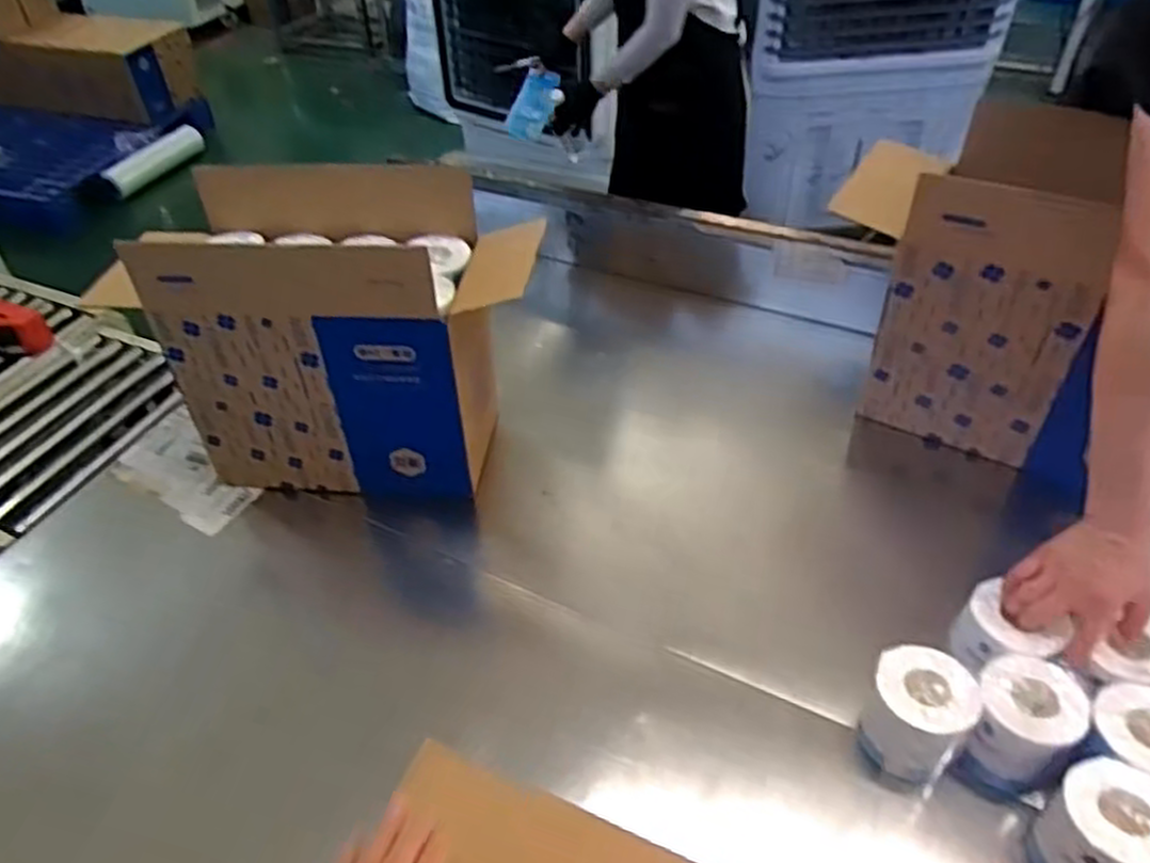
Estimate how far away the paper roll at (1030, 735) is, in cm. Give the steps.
Endpoints: (1045, 660), (1007, 798)
True size: about 15.0 cm
Apparent size = sqrt((1045 - 1007)^2 + (798 - 660)^2) = 143 px
Focal length: about 830 px
Distance = focal length * true size / apparent size = 830 * 15.0 / 143 = 87.1 cm
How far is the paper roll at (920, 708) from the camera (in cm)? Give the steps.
Endpoints: (938, 649), (894, 780)
True size: about 14.9 cm
Apparent size = sqrt((938 - 894)^2 + (780 - 649)^2) = 138 px
Distance = focal length * true size / apparent size = 830 * 14.9 / 138 = 89.6 cm
